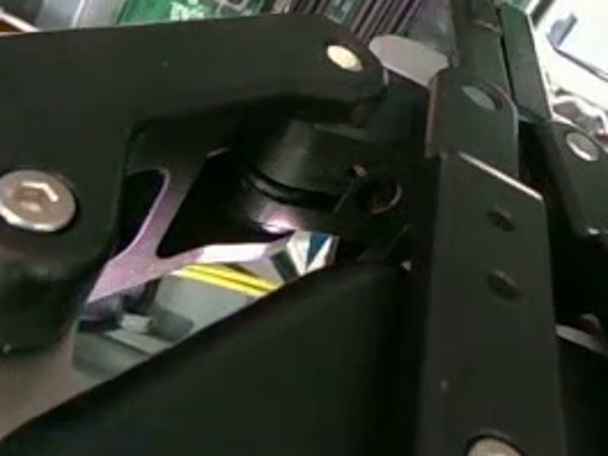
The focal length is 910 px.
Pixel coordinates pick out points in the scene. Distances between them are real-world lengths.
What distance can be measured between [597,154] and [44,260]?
0.083 metres

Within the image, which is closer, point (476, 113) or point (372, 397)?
point (372, 397)

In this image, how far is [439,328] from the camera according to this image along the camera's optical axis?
7.4cm

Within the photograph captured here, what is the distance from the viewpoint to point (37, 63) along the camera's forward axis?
88mm

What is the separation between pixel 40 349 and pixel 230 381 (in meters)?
0.016

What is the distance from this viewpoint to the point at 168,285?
31.6cm

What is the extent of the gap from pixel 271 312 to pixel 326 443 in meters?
0.014

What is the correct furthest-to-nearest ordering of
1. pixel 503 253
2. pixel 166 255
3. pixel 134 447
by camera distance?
pixel 166 255, pixel 503 253, pixel 134 447

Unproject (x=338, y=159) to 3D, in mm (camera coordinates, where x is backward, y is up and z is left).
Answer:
(-109, 8, -4)

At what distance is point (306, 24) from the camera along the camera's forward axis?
0.376 feet

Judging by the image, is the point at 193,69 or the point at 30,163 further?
the point at 193,69

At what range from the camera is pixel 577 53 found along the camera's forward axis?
0.224 meters

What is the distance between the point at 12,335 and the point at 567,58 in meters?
0.183

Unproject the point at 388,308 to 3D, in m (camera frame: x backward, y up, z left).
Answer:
(-0.085, -0.007, -0.008)

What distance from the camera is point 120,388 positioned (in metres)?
0.069

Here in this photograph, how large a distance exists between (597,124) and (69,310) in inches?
7.56

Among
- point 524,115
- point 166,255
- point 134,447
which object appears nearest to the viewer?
point 134,447

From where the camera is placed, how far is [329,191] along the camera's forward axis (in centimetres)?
11.1

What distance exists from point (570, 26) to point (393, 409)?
0.172m

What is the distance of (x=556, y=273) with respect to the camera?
10.6 cm

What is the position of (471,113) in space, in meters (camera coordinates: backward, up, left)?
(-0.113, 0.014, -0.021)

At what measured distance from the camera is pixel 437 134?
0.106 metres

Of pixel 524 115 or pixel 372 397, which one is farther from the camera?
pixel 524 115
